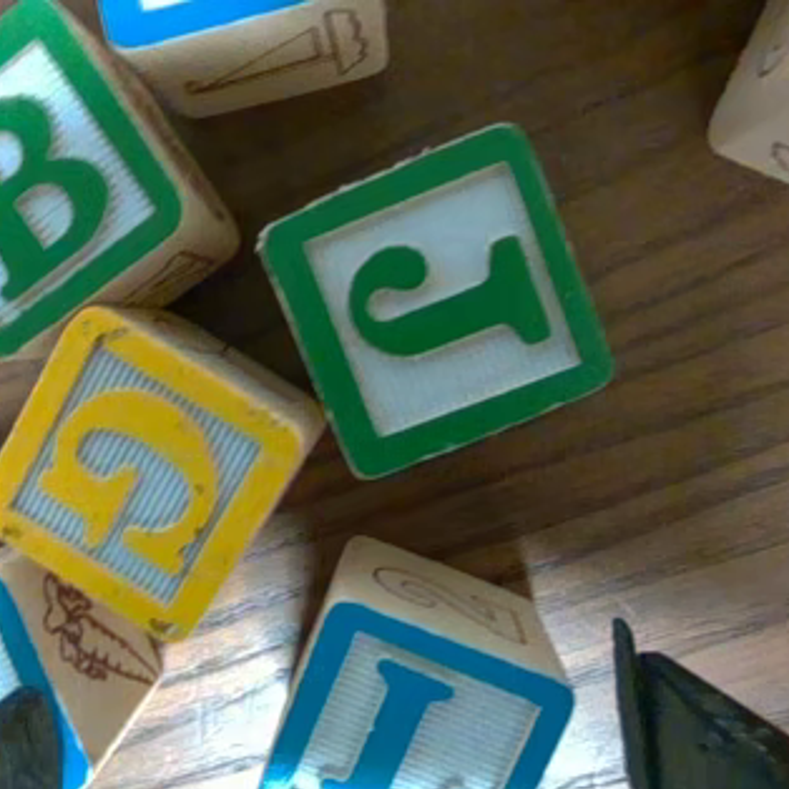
- To increase the gap between the blue-faced cube at pixel (433, 699) and the yellow cube at pixel (164, 435) by moving only the blue-faced cube at pixel (433, 699), do I sweep it left or right in the image?
- Right
- Turn the picture a quarter turn clockwise: would the yellow cube at pixel (164, 435) be below or above the wooden cube at pixel (420, 265)?
- Above
